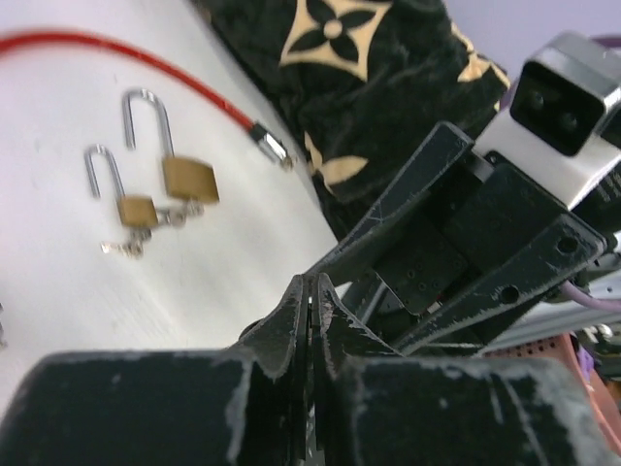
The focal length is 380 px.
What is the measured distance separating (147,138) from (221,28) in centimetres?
24.8

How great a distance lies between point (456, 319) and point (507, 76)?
24.03 inches

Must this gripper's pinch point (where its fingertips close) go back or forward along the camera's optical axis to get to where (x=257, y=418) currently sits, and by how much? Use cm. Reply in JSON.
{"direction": "back", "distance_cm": 10.5}

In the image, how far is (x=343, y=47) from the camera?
50.1cm

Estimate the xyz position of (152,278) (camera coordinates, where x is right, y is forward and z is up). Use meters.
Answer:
(-0.144, 0.331, -0.040)

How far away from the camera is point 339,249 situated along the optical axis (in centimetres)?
18.8

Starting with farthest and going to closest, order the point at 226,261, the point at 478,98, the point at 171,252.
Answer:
the point at 478,98, the point at 226,261, the point at 171,252

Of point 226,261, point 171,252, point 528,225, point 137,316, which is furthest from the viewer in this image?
point 226,261

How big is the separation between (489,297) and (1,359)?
0.934 ft

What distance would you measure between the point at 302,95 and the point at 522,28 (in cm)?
37.6

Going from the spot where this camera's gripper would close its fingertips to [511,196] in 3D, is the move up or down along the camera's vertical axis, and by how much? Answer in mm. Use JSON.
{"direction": "up", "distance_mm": 37}

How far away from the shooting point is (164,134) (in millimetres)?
408

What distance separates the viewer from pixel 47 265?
0.892 ft

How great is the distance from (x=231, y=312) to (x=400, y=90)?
0.36m

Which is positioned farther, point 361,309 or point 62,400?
point 361,309

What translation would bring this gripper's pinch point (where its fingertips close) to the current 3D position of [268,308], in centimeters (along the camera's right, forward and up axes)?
(-5.1, 27.2, -6.5)

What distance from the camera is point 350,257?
19.4 centimetres

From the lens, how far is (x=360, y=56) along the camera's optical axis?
503 millimetres

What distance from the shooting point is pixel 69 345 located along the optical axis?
10.35 inches

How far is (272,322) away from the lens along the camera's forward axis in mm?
96

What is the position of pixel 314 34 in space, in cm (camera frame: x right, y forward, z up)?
(-0.2, 49.8, 26.2)

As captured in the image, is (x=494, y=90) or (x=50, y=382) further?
(x=494, y=90)

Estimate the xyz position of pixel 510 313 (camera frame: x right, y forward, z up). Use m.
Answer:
(0.095, 0.184, -0.039)

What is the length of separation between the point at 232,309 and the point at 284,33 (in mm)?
366

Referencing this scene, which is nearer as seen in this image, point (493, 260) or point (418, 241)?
point (493, 260)

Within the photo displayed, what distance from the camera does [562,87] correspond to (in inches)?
6.42

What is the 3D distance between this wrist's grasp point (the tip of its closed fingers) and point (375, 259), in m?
0.09
